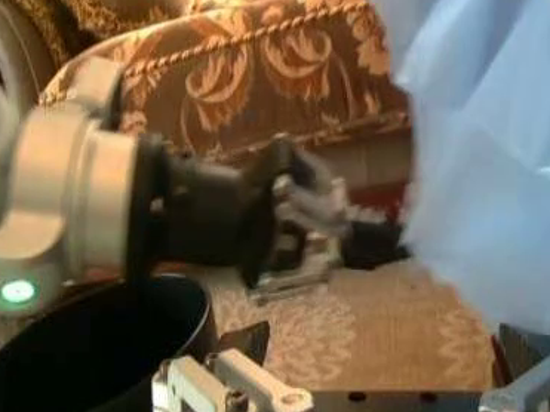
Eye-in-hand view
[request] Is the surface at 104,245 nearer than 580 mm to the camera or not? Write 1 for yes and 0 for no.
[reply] 1
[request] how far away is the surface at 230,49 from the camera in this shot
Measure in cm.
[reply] 92.1 cm.
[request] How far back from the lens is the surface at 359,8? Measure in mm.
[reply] 862 mm.
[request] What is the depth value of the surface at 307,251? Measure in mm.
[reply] 324 mm.
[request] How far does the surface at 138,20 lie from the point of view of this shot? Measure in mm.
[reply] 1131 mm.
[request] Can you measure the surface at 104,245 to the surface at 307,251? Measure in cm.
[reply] 12.2 cm.
